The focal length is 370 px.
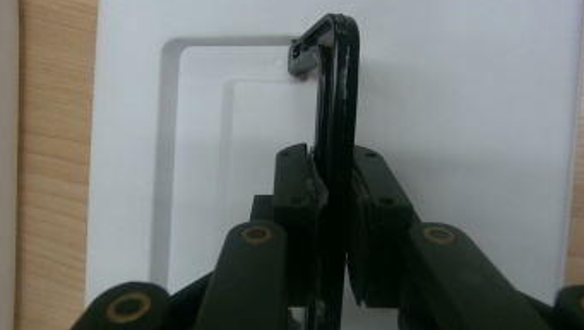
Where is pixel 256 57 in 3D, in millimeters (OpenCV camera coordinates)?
(-13, -40, 137)

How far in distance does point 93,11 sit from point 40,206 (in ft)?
0.348

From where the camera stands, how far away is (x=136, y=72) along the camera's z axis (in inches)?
5.80

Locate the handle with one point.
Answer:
(336, 69)

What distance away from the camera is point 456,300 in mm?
56

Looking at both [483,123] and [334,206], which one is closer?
[334,206]

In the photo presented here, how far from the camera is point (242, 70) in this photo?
5.47 inches

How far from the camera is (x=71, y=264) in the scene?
0.195 meters

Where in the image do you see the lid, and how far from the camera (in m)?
[463, 77], 0.117 m

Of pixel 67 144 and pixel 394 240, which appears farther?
pixel 67 144

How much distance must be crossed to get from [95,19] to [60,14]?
0.070 feet

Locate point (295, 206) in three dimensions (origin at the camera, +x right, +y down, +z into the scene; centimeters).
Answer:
(0.1, 0.8, 7.6)

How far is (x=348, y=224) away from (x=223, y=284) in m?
0.035

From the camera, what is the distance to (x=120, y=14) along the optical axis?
0.484 ft

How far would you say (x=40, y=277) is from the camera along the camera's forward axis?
0.660 ft

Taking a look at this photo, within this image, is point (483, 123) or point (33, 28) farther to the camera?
point (33, 28)

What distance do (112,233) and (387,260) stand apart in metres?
0.122

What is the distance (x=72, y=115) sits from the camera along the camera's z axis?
18.9 centimetres

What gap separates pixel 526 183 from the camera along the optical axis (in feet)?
0.375
